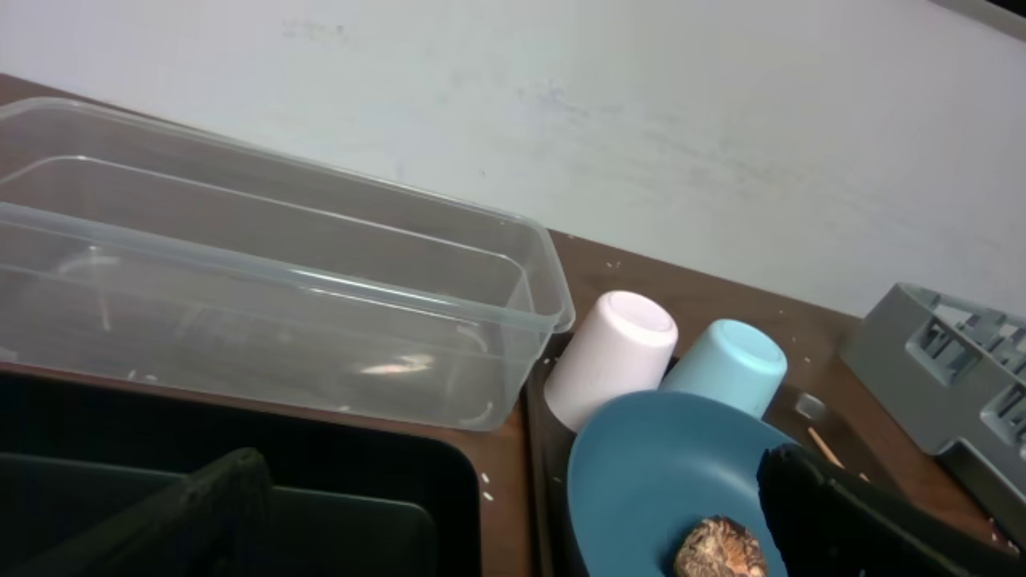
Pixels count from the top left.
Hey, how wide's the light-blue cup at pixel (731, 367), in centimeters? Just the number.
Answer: 6.1
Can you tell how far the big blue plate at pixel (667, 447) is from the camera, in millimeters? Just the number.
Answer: 342
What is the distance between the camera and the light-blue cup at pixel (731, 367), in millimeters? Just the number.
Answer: 343
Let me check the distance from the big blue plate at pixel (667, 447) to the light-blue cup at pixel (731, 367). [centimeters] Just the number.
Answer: 6.8
